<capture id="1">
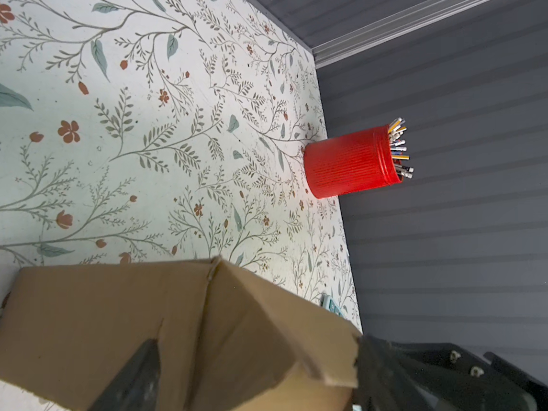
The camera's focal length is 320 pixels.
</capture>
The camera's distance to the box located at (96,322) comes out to 136 mm.
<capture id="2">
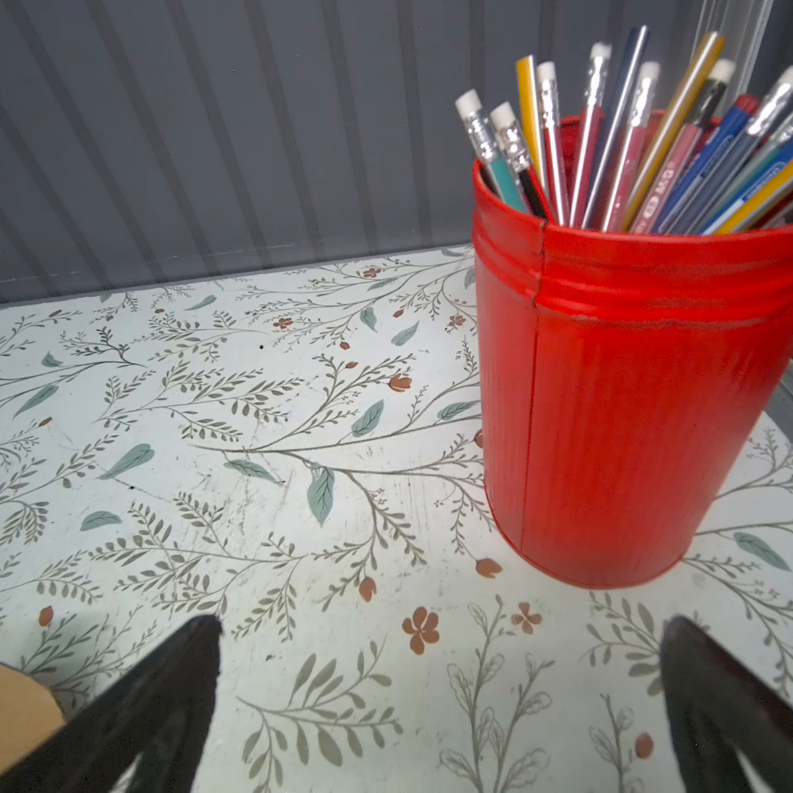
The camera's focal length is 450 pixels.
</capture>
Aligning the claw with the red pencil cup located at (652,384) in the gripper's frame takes 60 mm to the right and 33 mm up.
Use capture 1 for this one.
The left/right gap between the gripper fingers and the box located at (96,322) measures 67 mm to the left.
